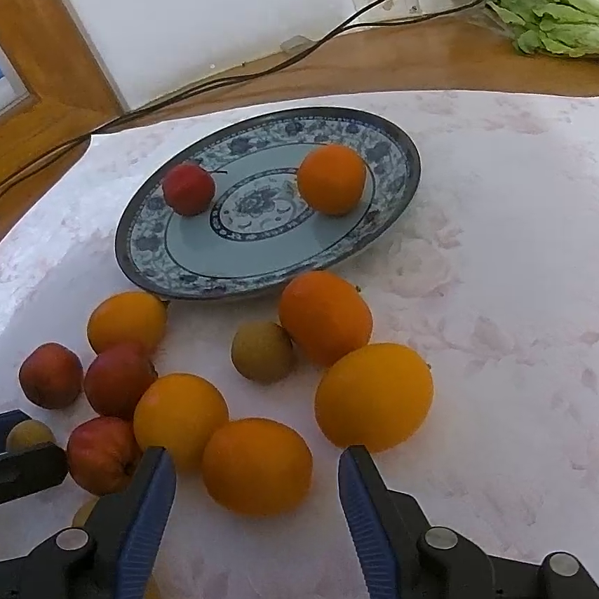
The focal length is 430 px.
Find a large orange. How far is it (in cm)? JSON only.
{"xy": [375, 395], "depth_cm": 12.4}
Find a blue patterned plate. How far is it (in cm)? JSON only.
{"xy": [258, 236], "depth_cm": 21.9}
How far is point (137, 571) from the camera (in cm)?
7.8
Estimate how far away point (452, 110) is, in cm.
25.2
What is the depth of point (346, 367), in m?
0.133
